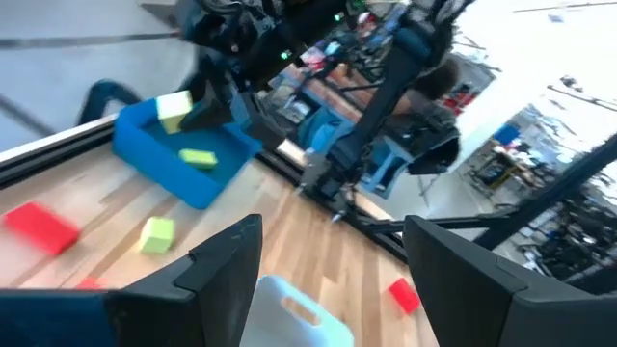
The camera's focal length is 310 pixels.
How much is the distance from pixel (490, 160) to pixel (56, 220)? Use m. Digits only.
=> 4.980
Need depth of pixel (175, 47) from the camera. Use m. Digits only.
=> 3.118
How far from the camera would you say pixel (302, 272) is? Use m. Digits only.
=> 0.525
